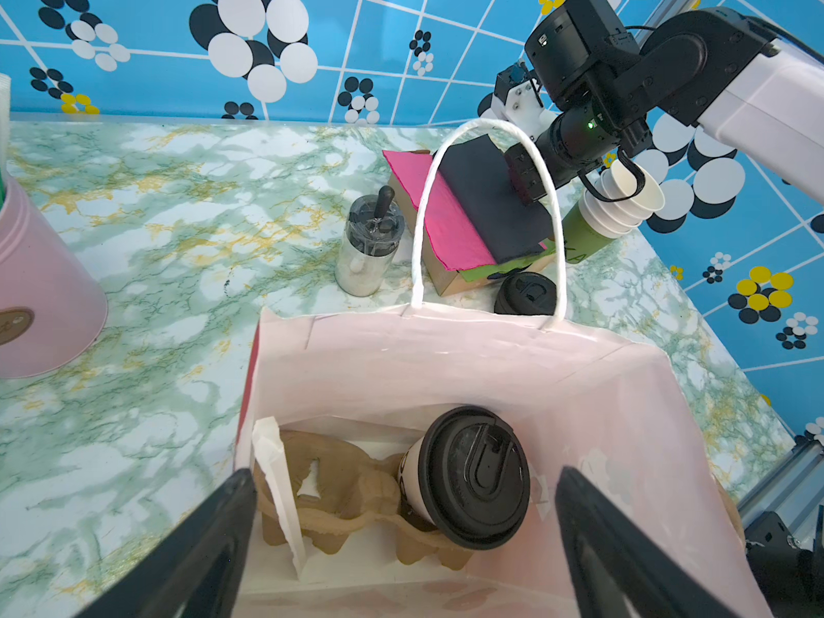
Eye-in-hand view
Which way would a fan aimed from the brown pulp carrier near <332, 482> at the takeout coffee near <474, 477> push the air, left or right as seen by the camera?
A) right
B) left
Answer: A)
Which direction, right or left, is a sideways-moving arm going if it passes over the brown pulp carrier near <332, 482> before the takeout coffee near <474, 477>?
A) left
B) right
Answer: B)
